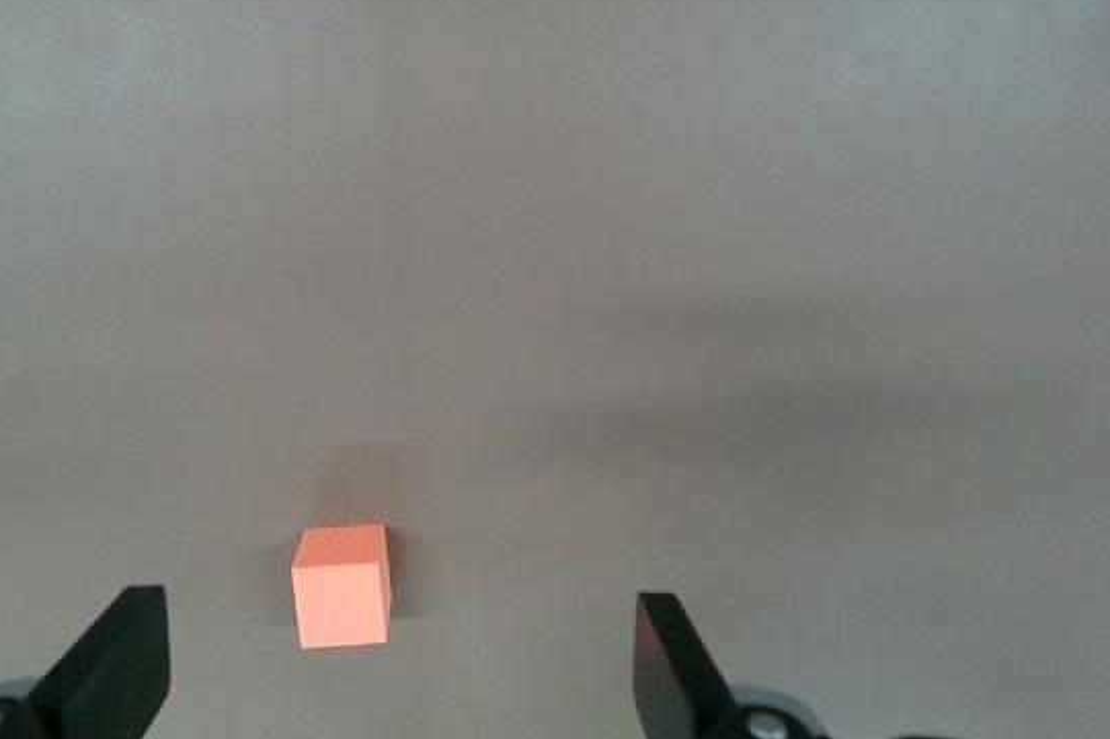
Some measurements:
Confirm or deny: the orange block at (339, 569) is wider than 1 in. Yes
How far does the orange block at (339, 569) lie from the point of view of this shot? 21.3 in
